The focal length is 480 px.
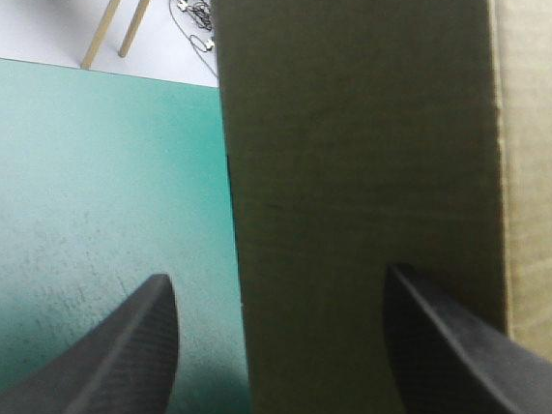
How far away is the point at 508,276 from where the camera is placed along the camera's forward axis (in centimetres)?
10.1

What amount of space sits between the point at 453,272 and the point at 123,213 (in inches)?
18.19

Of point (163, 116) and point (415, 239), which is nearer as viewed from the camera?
point (415, 239)

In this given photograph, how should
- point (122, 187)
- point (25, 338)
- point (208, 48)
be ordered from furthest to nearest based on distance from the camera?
1. point (208, 48)
2. point (122, 187)
3. point (25, 338)

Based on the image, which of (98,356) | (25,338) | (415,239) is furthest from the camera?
(25,338)

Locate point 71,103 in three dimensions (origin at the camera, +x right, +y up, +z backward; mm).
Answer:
(-238, 121, -552)

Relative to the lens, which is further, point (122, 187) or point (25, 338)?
point (122, 187)

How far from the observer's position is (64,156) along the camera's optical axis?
500mm

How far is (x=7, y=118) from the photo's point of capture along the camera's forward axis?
1.541ft

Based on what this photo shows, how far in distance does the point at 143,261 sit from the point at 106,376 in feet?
1.46

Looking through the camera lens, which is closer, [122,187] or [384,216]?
[384,216]

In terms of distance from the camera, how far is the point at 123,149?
1.906 ft

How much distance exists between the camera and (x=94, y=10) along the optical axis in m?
2.19

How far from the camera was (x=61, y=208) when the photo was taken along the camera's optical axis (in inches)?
18.19

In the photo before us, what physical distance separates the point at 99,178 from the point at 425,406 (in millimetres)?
485

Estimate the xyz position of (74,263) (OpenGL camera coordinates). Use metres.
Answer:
(-0.183, -0.051, -0.442)

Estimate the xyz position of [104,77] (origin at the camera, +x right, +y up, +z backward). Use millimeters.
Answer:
(-228, 173, -631)

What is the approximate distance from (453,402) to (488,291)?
3.1 centimetres

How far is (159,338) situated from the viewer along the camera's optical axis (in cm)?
10.5

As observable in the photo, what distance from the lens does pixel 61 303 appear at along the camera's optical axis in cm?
41.1

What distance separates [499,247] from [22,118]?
499 millimetres

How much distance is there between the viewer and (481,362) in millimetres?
76
